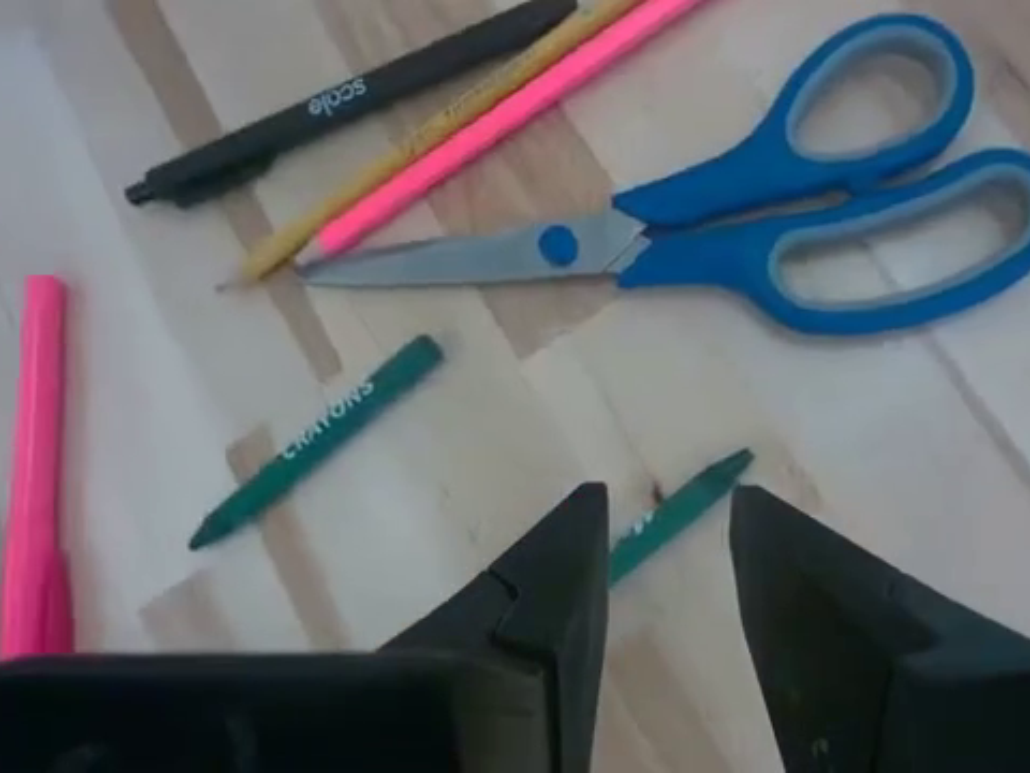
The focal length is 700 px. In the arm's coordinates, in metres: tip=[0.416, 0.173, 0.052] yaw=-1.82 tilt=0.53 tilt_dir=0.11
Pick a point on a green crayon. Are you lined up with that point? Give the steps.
Green crayon: at (672, 516)
Where the gripper would land: (698, 500)
Offset right in the picture ≈ -0.006 m
Offset up in the picture ≈ -0.004 m
Picture right, in the arm's axes = (cos(yaw), sin(yaw)) = (cos(-1.82), sin(-1.82)) = (-0.247, -0.969)
Picture up, in the arm's axes = (-sin(yaw), cos(yaw)) = (0.969, -0.247)
Move = offset right × picture right + offset up × picture up = -0.006 × (-0.247, -0.969) + (-0.004) × (0.969, -0.247) = (-0.002, 0.007) m
Goal = tip + move = (0.416, 0.173) + (-0.002, 0.007) = (0.414, 0.180) m
Length of the move = √((-0.002)² + 0.007²) = 0.007 m
Lined up (within 0.02 m)? 0.007 < 0.02, so yes
